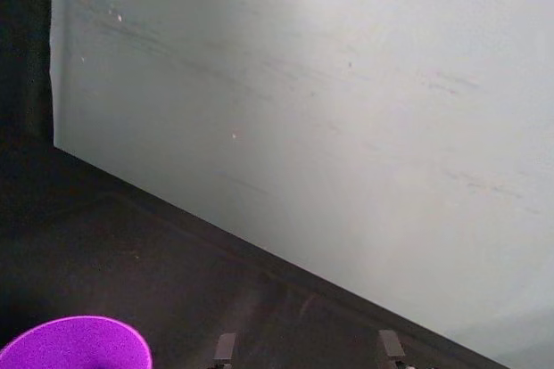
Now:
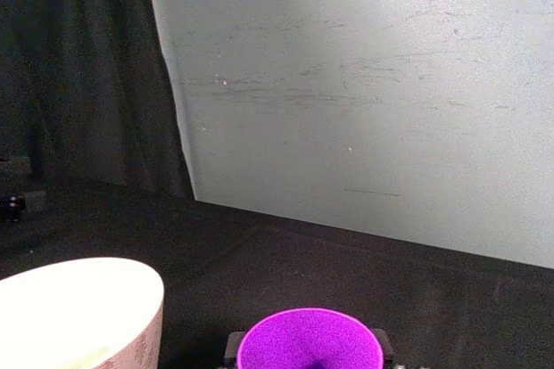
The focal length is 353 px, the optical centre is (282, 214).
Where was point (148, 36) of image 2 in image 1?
out of view
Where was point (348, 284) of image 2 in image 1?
[178, 275]
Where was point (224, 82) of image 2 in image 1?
[119, 17]
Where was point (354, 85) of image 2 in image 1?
[253, 76]
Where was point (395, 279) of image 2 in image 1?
[225, 278]
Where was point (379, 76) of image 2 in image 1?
[278, 77]
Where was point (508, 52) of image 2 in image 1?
[383, 99]
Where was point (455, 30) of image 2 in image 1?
[350, 63]
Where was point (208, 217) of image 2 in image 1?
[53, 166]
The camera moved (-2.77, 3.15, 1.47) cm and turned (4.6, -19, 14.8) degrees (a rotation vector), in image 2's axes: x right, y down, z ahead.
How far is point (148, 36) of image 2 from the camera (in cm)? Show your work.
In image 1: out of view, so can't triangulate
Estimated depth ≈ 82.5 cm
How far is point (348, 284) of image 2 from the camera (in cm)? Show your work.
In image 1: (178, 275)
Lens distortion: small
Corrected for the turn = (178, 275) rotated by (-4.6, 19, -14.8) degrees = (318, 311)
Parallax in x = 318 − 348 = -30 px
Pixels from centre = 318 − 282 = 36 px
Depth = (focal length × move right − pixels from centre × move ahead) ÷ parallax = (353 × (-2.77) − 36 × 1.47) ÷ (-30) = (-977.81 − 52.92) ÷ (-30) = -1030.73 ÷ (-30) = 34.4 cm
